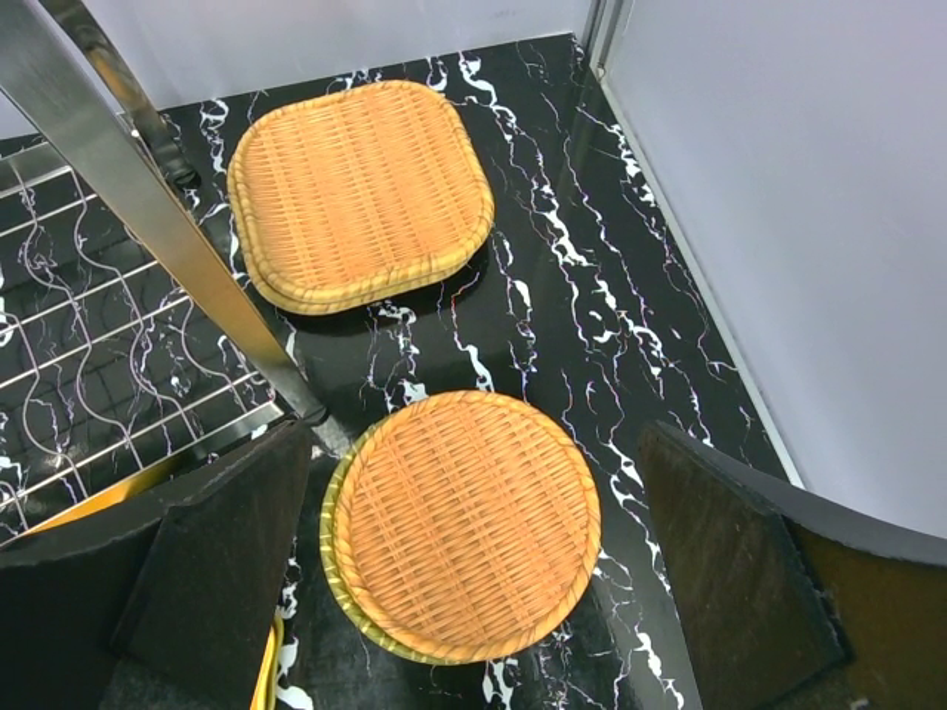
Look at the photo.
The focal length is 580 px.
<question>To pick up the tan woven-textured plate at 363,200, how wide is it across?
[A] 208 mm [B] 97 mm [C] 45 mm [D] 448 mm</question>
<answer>[A]</answer>
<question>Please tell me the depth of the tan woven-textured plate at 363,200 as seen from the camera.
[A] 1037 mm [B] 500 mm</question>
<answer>[B]</answer>
